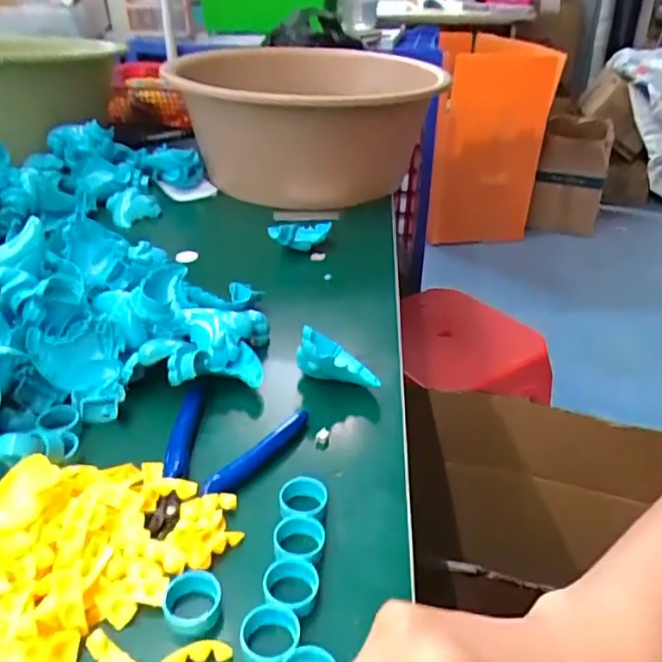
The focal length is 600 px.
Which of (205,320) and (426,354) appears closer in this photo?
(205,320)

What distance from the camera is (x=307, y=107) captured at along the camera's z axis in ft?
1.926

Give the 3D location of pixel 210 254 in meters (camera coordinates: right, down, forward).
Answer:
(-0.119, -0.076, 0.585)

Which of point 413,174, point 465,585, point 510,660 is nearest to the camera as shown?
point 510,660

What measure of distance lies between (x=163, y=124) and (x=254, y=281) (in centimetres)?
50.3

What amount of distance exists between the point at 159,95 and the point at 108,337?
63.7 centimetres

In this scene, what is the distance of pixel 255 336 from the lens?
1.469 ft

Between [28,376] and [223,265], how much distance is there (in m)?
0.251

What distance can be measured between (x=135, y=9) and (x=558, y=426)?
1.037 m

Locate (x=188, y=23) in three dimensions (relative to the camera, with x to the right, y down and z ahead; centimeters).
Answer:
(-27.2, -58.8, 114.0)

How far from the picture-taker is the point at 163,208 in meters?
0.680

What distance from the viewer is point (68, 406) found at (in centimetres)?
37.3

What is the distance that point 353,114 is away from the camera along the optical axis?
0.629 metres

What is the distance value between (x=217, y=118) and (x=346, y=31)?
625mm

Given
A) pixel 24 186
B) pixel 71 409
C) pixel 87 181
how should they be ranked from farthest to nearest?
pixel 87 181 > pixel 24 186 > pixel 71 409

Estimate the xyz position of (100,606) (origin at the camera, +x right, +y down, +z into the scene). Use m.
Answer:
(-0.103, 0.123, 0.266)

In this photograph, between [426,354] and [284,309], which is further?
[426,354]

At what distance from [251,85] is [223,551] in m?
0.847

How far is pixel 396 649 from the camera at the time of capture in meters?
0.175

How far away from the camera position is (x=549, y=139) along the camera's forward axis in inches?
102.15

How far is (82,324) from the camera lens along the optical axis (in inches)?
15.32

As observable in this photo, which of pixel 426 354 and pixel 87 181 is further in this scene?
pixel 426 354

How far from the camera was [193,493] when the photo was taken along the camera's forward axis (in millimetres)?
317
